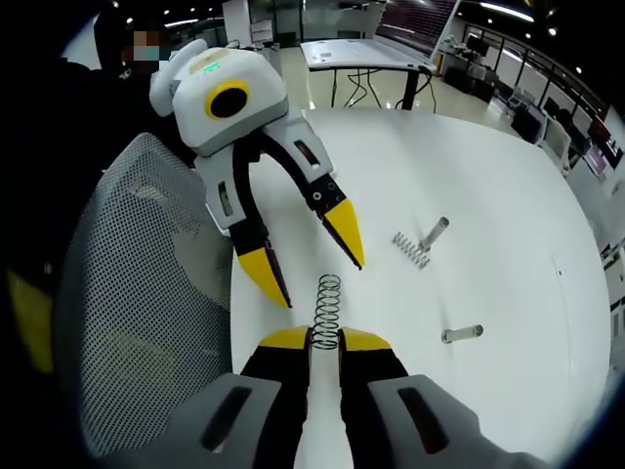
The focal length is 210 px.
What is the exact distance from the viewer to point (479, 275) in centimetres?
21.2

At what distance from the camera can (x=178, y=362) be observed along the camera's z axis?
0.141 metres

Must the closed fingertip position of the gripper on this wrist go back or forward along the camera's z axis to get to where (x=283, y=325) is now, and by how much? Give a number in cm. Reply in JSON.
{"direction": "forward", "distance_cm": 7.0}

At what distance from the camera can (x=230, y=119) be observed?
0.104m

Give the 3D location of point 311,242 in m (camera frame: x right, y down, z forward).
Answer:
(-0.011, 0.005, 0.243)

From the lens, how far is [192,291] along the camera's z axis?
0.616 ft

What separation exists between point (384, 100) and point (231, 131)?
2799mm

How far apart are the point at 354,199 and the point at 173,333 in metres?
0.270

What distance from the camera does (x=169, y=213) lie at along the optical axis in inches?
6.87

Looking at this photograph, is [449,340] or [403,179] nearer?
[449,340]

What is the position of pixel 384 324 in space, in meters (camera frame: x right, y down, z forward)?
(0.066, 0.089, 0.193)

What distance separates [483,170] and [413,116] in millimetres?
215

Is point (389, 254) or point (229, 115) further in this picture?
point (389, 254)

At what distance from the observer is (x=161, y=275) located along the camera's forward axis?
6.14 inches

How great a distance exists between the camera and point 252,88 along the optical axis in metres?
0.089

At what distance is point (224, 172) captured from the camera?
0.132m

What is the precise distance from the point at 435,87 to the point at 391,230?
433.7 cm

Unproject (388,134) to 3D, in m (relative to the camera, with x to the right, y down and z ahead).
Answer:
(0.135, -0.207, 0.360)

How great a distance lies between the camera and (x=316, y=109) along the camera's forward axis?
0.417 metres

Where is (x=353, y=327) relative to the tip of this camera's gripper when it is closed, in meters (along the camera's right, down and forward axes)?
(0.029, 0.028, 0.068)

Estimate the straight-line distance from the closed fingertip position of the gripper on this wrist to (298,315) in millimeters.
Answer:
82

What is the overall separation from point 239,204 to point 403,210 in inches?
8.41

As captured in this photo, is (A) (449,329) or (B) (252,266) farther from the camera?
(A) (449,329)

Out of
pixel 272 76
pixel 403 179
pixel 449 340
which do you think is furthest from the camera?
pixel 403 179

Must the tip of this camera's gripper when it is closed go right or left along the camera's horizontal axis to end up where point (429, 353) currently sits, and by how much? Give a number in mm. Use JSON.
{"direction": "right", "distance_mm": 111}

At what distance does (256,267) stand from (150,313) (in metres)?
0.123

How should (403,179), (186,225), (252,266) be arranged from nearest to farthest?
(252,266), (186,225), (403,179)
